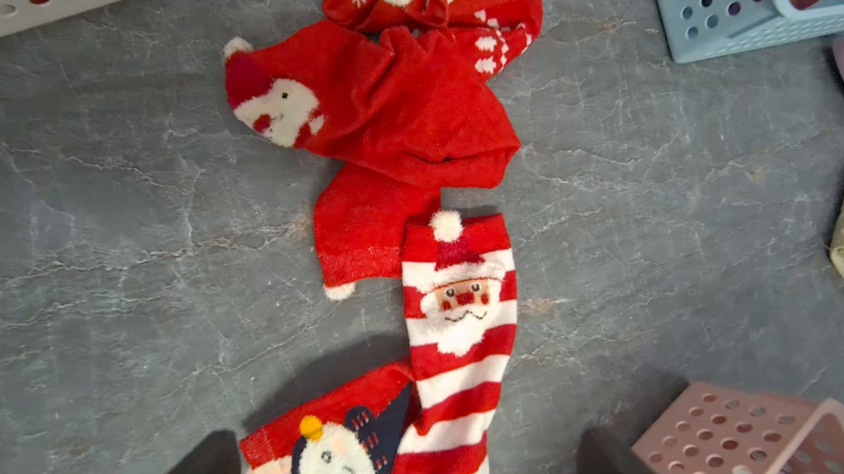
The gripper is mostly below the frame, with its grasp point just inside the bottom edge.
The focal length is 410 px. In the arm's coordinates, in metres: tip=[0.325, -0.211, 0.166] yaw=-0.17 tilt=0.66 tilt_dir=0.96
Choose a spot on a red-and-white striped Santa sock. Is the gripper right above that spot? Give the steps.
Red-and-white striped Santa sock: pixel (457, 253)
Going straight down, the gripper lands at: (317, 346)
Offset right in the image ≈ 0.083 m
Offset up in the image ≈ 0.051 m
Image right, in the arm's axes = (cos(yaw), sin(yaw)) = (cos(-0.17), sin(-0.17)) = (0.986, -0.169)
Image up, in the arm's axes = (-sin(yaw), cos(yaw)) = (0.169, 0.986)
Move = offset right × image right + offset up × image up = 0.083 × (0.986, -0.169) + 0.051 × (0.169, 0.986) = (0.090, 0.036) m
Goal = tip + move = (0.325, -0.211) + (0.090, 0.036) = (0.415, -0.175) m
Distance to move = √(0.090² + 0.036²) = 0.097 m
Lined up (within 0.02 m)? 0.097 ≥ 0.02, so no
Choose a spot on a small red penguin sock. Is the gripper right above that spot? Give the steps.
Small red penguin sock: pixel (319, 456)
Going straight down, the gripper lands at: (317, 346)
Offset right in the image ≈ 0.000 m
Offset up in the image ≈ -0.051 m
Image right, in the arm's axes = (cos(yaw), sin(yaw)) = (cos(-0.17), sin(-0.17)) = (0.986, -0.169)
Image up, in the arm's axes = (-sin(yaw), cos(yaw)) = (0.169, 0.986)
Move = offset right × image right + offset up × image up = 0.000 × (0.986, -0.169) + (-0.051) × (0.169, 0.986) = (-0.009, -0.050) m
Goal = tip + move = (0.325, -0.211) + (-0.009, -0.050) = (0.316, -0.261) m
Distance to move = √((-0.009)² + (-0.050)²) = 0.051 m
Lined up (within 0.02 m)? 0.051 ≥ 0.02, so no
